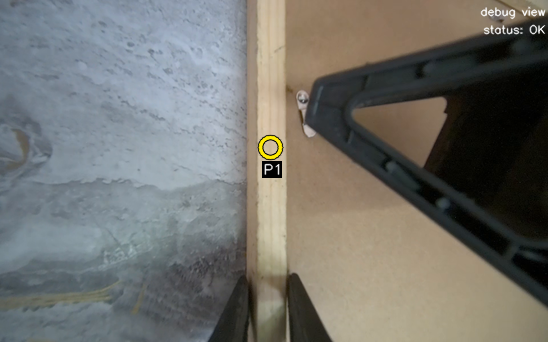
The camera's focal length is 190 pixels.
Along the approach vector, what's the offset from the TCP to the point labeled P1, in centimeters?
2.0 centimeters
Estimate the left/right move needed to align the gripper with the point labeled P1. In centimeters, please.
right by 0.2 centimeters
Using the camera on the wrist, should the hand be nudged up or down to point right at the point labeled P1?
up
